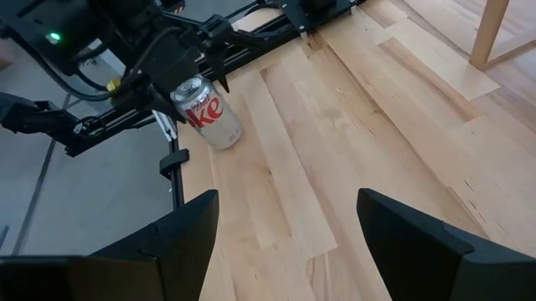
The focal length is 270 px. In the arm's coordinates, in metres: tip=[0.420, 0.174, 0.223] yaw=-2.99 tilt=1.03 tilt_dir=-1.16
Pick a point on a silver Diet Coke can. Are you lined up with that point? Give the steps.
Silver Diet Coke can: pixel (202, 105)
Where the gripper would land if it went straight down: (361, 289)
Gap right in the image: about -0.161 m
Gap up in the image: about 0.229 m
Image right, in the arm's axes = (cos(yaw), sin(yaw)) = (cos(-2.99), sin(-2.99)) = (-0.989, -0.151)
Image up, in the arm's axes = (-sin(yaw), cos(yaw)) = (0.151, -0.989)
Move = gap right * image right + gap up * image up = -0.161 * (-0.989, -0.151) + 0.229 * (0.151, -0.989) = (0.194, -0.202) m
Target = tip + move = (0.420, 0.174) + (0.194, -0.202) = (0.614, -0.028) m
Length of the move = sqrt(0.194^2 + (-0.202)^2) = 0.280 m
Lined up (within 0.02 m)? 0.280 >= 0.02, so no
